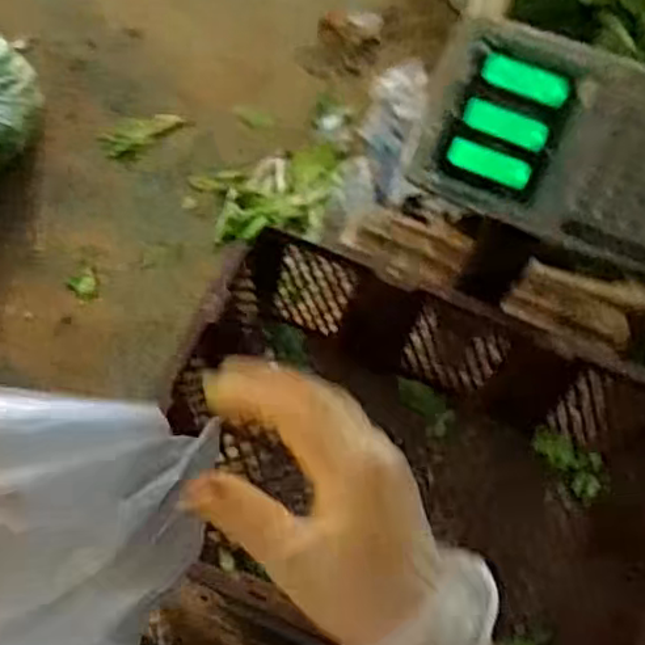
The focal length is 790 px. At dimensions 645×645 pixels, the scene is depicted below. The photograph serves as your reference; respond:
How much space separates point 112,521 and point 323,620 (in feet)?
0.33

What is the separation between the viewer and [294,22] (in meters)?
1.79

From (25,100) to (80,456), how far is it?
1.35 metres

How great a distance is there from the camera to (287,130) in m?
1.65

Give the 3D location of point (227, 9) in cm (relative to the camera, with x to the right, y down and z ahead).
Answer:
(-21.6, -68.9, 181.1)

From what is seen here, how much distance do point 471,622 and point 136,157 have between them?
4.576 ft

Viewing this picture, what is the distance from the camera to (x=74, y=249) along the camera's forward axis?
4.948ft

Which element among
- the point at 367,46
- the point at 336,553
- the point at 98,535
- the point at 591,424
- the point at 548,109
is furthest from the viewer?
the point at 367,46

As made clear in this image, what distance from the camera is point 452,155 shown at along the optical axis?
69.4 cm

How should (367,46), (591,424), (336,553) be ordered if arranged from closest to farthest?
(336,553) → (591,424) → (367,46)

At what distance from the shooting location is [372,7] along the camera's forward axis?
1.79 meters

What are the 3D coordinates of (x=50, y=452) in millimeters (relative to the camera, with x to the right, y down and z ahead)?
(-113, 54, 318)

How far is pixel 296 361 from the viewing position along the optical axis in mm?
889

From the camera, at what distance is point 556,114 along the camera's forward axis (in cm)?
68.1

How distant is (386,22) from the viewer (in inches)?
69.38

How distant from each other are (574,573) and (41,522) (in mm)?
663

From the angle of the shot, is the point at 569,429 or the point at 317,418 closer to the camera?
the point at 317,418

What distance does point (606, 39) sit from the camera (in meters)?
1.25

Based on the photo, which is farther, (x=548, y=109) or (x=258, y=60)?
(x=258, y=60)

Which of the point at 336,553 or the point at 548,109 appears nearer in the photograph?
the point at 336,553

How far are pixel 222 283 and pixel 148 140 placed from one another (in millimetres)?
917

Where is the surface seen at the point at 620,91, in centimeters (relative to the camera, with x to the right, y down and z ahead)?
(23.3, -17.9, 65.8)

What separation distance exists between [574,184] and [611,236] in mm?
54
